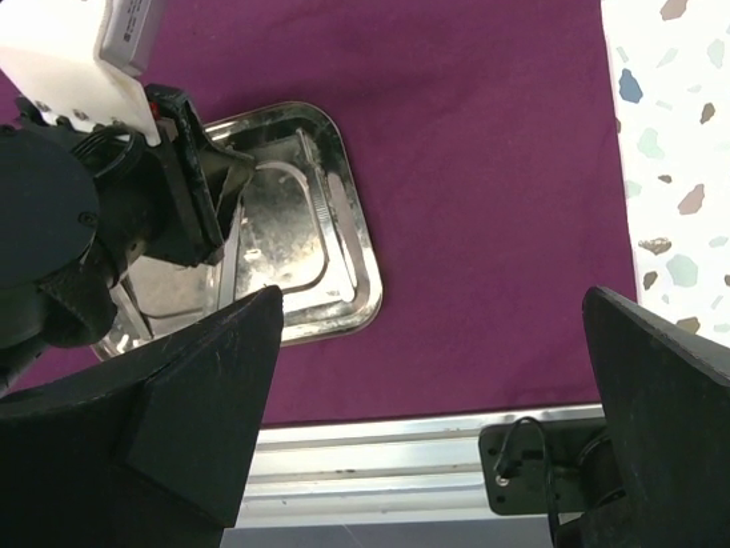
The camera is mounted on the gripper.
How far off is the cloth @ (x=440, y=28) from the hand's fingertips? Answer in a sentence.
The gap from the gripper tips to the cloth @ (x=440, y=28) is around 23.3 centimeters.
